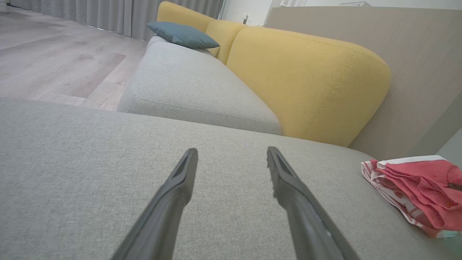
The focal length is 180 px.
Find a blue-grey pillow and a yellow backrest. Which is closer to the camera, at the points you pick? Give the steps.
Blue-grey pillow: pixel (183, 35), depth ≈ 140.8 cm
Yellow backrest: pixel (318, 78), depth ≈ 61.7 cm
Compare the depths: 61.7 < 140.8
Closer: yellow backrest
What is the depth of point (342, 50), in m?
0.58
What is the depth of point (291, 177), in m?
0.08
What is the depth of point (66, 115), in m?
0.27
